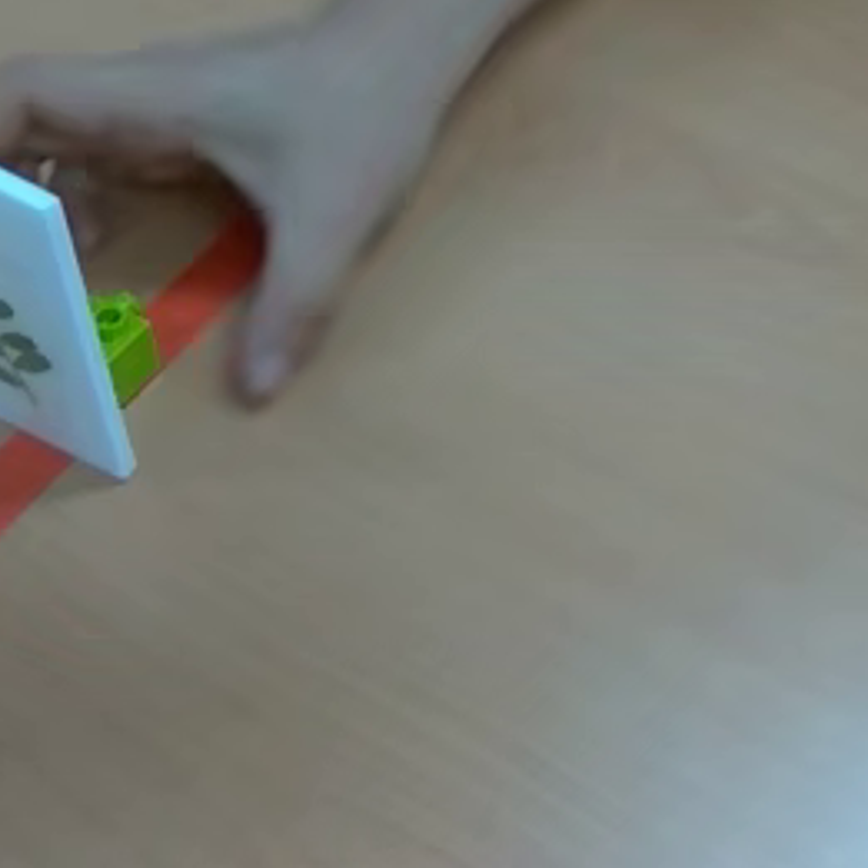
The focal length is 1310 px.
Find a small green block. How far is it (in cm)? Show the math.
Position in the image: (138, 350)
Edge pixels: (114, 294), (141, 390)
Span in pixels = √((141 - 114)² + (390 - 294)²) = 100 px
True span ≈ 2.9 cm
Depth = focal length × true span / span in pixels = 1310 × 2.9 / 100 = 38.0 cm
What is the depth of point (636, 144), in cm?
45.5
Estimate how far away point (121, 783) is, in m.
0.304
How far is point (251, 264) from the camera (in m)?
0.412
